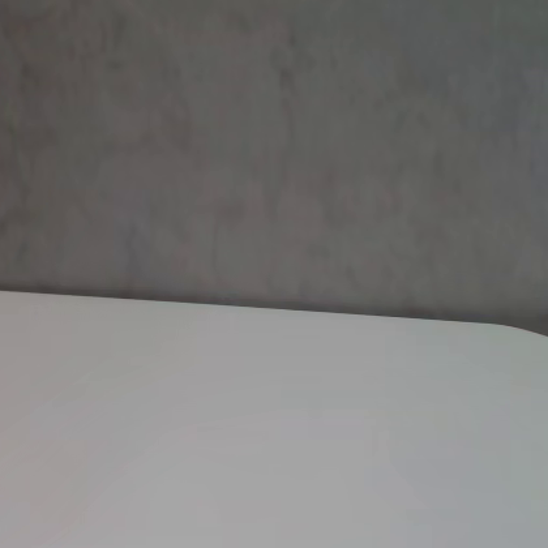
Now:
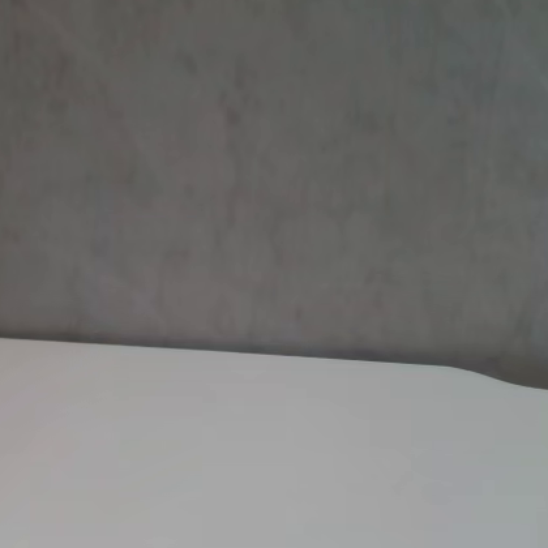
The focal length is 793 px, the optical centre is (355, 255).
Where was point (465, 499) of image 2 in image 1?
[521, 451]
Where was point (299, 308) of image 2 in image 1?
[348, 267]
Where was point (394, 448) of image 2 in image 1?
[448, 402]
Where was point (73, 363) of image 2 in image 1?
[130, 318]
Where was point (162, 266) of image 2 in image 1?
[214, 225]
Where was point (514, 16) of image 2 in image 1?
out of view
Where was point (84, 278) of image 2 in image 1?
[138, 236]
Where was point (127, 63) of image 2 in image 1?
[180, 20]
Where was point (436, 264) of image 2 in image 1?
[486, 223]
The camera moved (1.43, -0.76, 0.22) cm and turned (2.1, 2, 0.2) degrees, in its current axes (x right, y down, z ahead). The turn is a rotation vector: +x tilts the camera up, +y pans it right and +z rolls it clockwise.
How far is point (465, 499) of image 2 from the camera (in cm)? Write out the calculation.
In image 1: (521, 451)
Lens distortion: small
Corrected for the turn = (521, 451) rotated by (-2.1, -2, -0.2) degrees = (495, 480)
Disparity in x = 495 - 465 = 30 px
Pixels from centre = 495 - 355 = 140 px
Depth = (focal length * move right - pixels from centre * move ahead) / disparity = (793 * 1.43 - 140 * 0.22) / 30 = (1133.99 - 30.8) / 30 = 1103.19 / 30 = 36.8 cm
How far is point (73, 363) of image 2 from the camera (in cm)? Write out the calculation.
In image 1: (130, 318)
Lens distortion: small
Corrected for the turn = (130, 318) rotated by (-2.1, -2, -0.2) degrees = (99, 349)
Disparity in x = 99 - 73 = 26 px
Pixels from centre = 99 - 355 = -256 px
Depth = (focal length * move right - pixels from centre * move ahead) / disparity = (793 * 1.43 - (-256) * 0.22) / 26 = (1133.99 - (-56.32)) / 26 = 1190.31 / 26 = 45.8 cm
